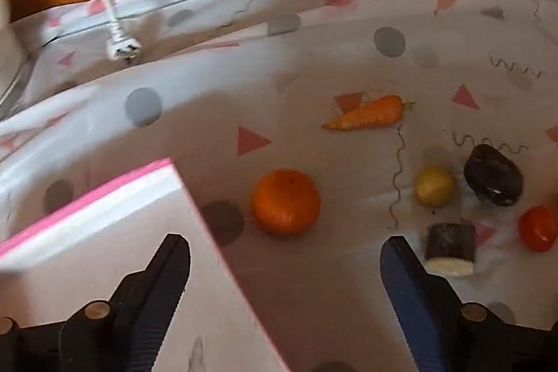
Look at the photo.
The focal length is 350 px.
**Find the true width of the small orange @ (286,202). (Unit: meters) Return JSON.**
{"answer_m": 0.039}

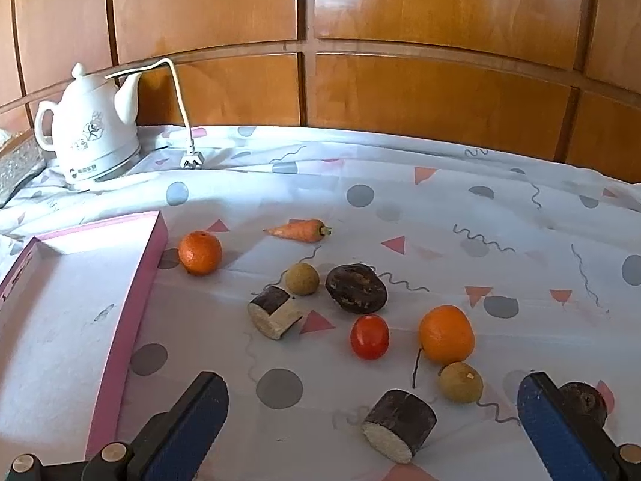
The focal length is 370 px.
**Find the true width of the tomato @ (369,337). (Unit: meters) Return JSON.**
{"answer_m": 0.027}

